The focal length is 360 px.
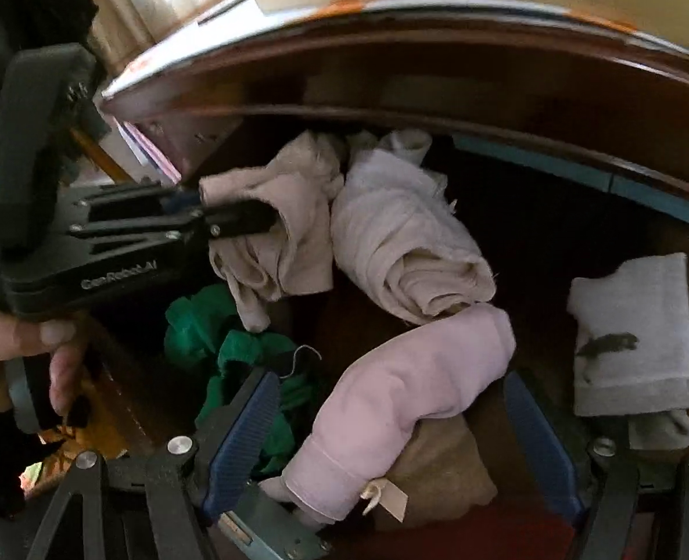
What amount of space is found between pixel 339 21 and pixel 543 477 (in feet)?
0.683

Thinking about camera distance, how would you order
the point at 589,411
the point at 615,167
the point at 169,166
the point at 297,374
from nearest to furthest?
the point at 615,167 → the point at 589,411 → the point at 297,374 → the point at 169,166

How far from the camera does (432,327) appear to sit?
185mm

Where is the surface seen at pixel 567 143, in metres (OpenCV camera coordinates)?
(0.095, -0.060, 0.123)

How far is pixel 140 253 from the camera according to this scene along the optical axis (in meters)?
0.114

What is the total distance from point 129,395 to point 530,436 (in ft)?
0.742

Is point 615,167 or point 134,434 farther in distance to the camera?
point 134,434

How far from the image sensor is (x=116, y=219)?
16.4 cm

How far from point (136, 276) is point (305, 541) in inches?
5.56

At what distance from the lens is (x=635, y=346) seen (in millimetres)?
138

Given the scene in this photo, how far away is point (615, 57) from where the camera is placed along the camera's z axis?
7.5 centimetres

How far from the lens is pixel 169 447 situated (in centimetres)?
7.6

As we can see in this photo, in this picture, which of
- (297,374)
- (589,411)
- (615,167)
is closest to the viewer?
(615,167)

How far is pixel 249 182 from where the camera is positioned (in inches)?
7.30

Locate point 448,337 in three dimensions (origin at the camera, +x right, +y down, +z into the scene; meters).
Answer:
(0.054, 0.031, 0.179)

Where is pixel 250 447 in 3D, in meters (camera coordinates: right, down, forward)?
(-0.028, 0.047, 0.091)

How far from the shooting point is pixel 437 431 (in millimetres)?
175

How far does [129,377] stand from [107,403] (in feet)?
0.107

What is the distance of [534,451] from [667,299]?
141mm

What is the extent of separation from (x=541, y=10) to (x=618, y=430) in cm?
21.0

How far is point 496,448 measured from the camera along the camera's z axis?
17.1 cm

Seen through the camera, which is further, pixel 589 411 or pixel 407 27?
pixel 589 411
